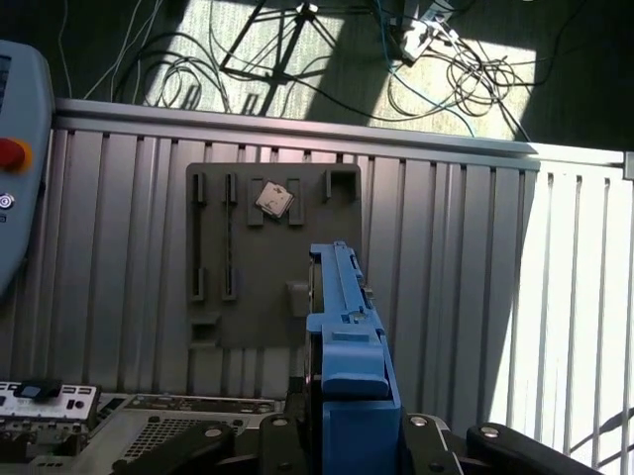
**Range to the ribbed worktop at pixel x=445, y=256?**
Around 19.3 inches.

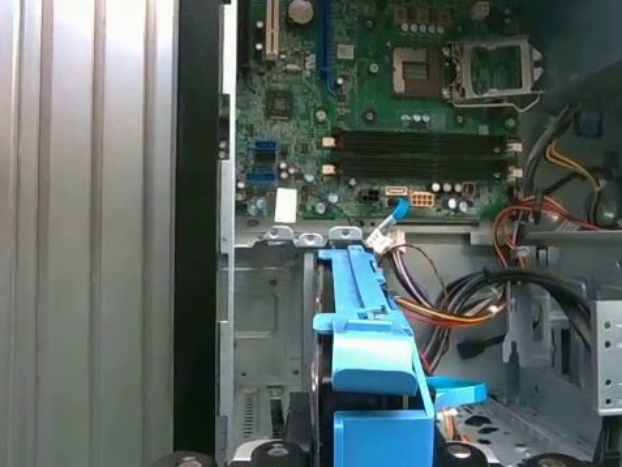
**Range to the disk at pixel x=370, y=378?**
Around 4.4 inches.

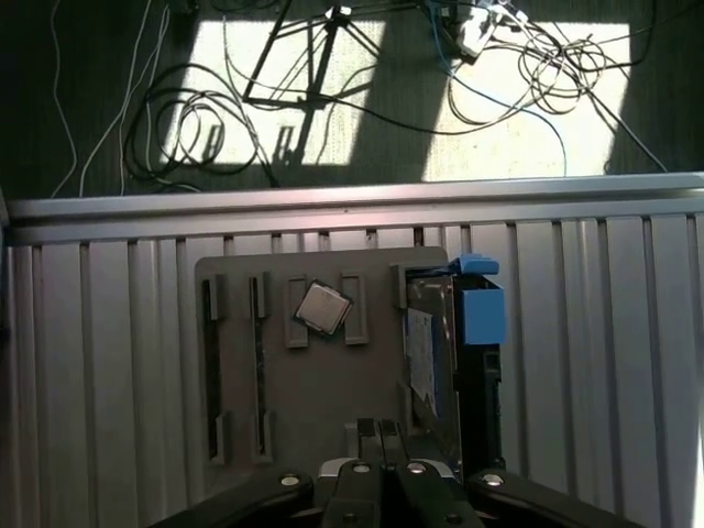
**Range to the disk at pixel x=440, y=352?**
Around 9.2 inches.

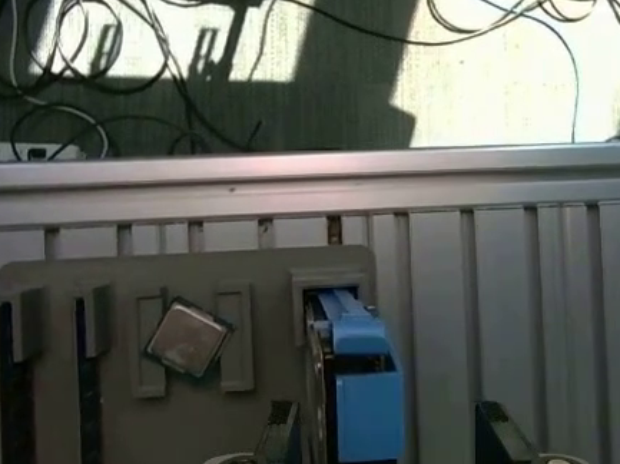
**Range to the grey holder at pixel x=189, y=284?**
Around 12.6 inches.

